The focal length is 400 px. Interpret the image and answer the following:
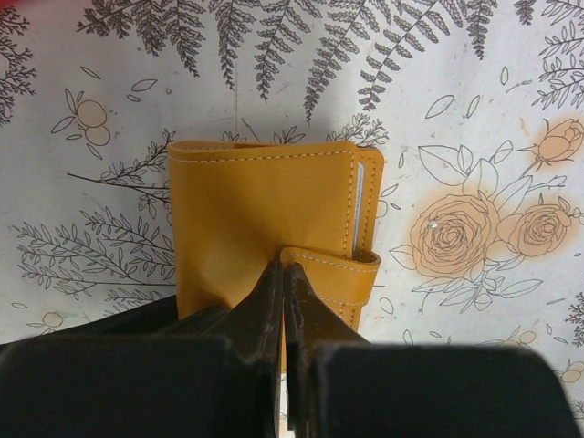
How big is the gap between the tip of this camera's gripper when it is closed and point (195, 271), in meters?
0.034

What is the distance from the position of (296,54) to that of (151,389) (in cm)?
13.0

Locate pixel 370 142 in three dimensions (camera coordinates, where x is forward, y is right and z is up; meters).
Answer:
(0.154, 0.031, 0.030)

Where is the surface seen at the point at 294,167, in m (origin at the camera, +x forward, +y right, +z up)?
(0.139, 0.001, 0.018)

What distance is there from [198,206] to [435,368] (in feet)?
0.389

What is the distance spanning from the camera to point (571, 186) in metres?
0.171

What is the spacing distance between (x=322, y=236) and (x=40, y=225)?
11.1cm

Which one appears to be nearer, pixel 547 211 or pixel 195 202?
pixel 195 202

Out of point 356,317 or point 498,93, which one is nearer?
point 498,93

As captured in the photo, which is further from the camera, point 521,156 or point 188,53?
point 521,156

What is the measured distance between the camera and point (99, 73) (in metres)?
0.134

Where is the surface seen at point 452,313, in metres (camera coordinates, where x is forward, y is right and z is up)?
(0.191, 0.077, -0.046)

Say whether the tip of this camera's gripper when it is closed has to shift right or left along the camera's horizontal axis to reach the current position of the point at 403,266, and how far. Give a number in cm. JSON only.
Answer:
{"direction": "right", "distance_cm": 5.3}

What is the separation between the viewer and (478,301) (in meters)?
0.190

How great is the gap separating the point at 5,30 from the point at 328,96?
0.360 ft

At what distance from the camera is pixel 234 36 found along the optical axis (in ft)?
0.442

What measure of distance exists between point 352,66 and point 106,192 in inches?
4.09

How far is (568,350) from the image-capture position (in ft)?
0.685

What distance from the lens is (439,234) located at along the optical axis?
0.173 m

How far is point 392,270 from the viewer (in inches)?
7.01

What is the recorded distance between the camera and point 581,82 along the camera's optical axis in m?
0.153

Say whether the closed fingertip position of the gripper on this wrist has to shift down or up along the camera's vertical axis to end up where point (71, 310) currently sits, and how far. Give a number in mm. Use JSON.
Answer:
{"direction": "down", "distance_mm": 20}

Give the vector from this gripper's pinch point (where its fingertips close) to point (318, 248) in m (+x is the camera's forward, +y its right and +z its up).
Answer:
(0.005, 0.013, 0.009)

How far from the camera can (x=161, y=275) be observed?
16.7cm
